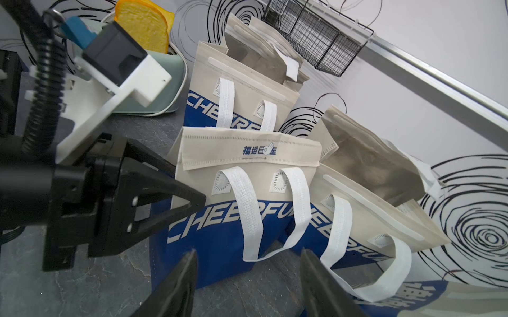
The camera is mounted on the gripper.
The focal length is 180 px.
Please estimate how far the bag located at <262, 164> lies ahead of the gripper tips along its pointing axis. It's 0.12 m.
How far past the fingertips, in the pointing direction, is the white handle located at <242, 187>? 0.09 m ahead.
Which way should the end effector shift to line up with the bag located at <262, 164>, left or right? That's right.
